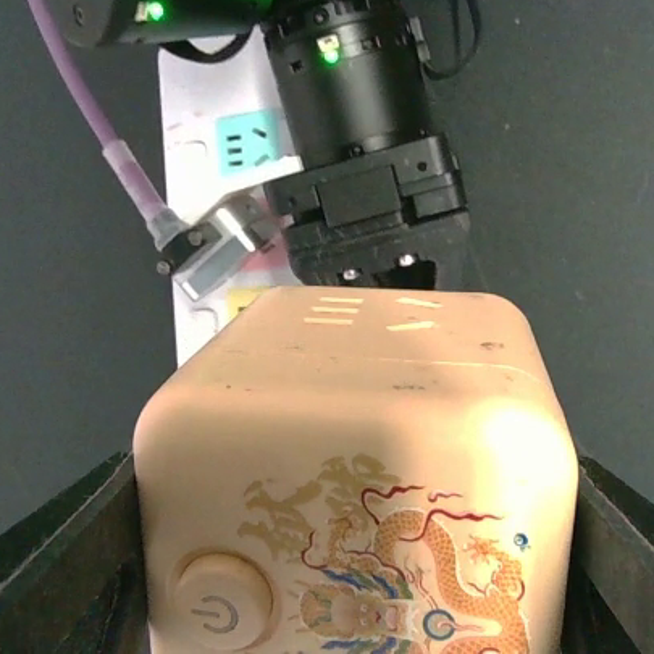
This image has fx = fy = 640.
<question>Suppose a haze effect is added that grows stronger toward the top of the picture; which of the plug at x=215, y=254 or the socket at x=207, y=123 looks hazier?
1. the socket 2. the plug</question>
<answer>1</answer>
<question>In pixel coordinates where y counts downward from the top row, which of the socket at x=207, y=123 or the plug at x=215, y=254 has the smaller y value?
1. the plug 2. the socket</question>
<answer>2</answer>
